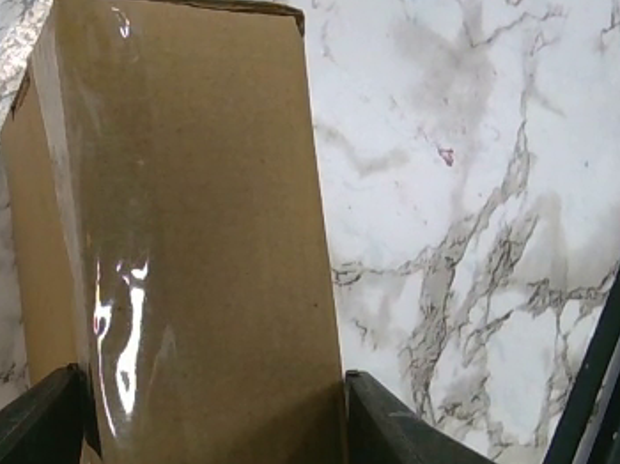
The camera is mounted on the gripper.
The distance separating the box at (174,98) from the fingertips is 0.06 m.
